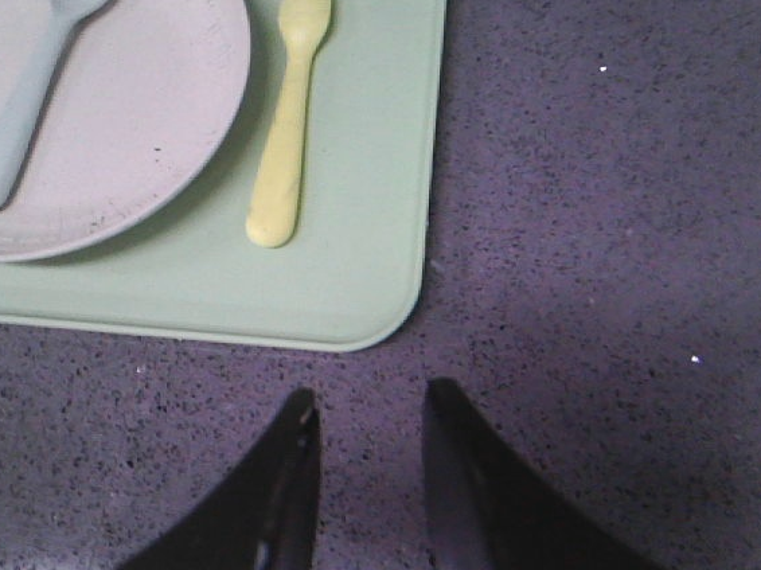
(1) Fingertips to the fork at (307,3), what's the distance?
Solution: Roughly 0.275 metres.
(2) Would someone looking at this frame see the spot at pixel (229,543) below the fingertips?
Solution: Yes.
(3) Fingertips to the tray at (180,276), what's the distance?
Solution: Roughly 0.201 metres.
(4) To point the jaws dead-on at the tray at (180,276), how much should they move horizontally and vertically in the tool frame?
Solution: Left: 0.088 metres; down: 0.043 metres.
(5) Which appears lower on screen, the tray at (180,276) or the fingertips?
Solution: The fingertips.
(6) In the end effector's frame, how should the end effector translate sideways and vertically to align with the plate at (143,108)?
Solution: Left: 0.114 metres; up: 0.023 metres.
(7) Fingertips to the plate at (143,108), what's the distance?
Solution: Roughly 0.258 metres.
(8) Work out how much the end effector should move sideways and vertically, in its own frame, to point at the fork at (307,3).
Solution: Left: 0.035 metres; up: 0.071 metres.
